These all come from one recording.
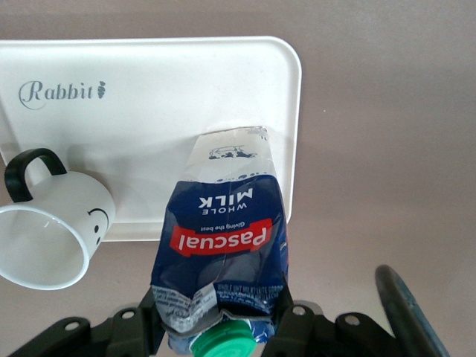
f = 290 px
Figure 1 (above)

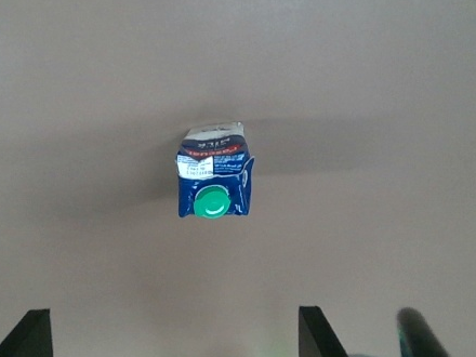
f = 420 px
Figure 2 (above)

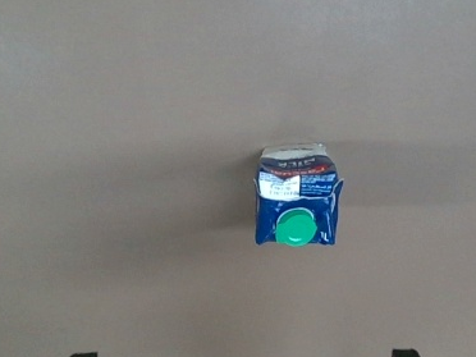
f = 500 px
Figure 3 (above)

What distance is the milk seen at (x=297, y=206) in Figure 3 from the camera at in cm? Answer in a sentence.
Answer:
The camera is separated from the milk seen at (x=297, y=206) in Figure 3 by 40.7cm.
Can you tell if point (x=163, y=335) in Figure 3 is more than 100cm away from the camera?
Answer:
No
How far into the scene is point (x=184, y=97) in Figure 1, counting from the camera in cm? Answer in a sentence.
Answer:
From where the picture was taken, point (x=184, y=97) in Figure 1 is about 28.3cm away.
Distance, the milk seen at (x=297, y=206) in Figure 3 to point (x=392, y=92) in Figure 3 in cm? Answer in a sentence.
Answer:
Taking depth into account, the milk seen at (x=297, y=206) in Figure 3 and point (x=392, y=92) in Figure 3 are 24.6cm apart.
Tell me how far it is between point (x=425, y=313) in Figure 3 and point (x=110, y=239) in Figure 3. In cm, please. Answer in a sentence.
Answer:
The distance of point (x=425, y=313) in Figure 3 from point (x=110, y=239) in Figure 3 is about 42.4cm.
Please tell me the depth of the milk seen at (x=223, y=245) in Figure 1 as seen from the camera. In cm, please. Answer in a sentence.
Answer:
In camera coordinates, the milk seen at (x=223, y=245) in Figure 1 has a depth of 14.5cm.
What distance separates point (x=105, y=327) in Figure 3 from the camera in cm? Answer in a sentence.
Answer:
The range from the camera to point (x=105, y=327) in Figure 3 is 69.4cm.
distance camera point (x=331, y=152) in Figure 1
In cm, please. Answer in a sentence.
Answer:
The scene depth at point (x=331, y=152) in Figure 1 is 31.8cm.
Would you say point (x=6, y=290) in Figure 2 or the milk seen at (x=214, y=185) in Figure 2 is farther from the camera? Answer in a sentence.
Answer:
Between the milk seen at (x=214, y=185) in Figure 2 and point (x=6, y=290) in Figure 2, the one that lies farther from the camera is point (x=6, y=290) in Figure 2.
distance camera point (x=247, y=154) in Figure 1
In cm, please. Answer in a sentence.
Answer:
Along the camera's viewing axis, point (x=247, y=154) in Figure 1 is 24.0cm out.
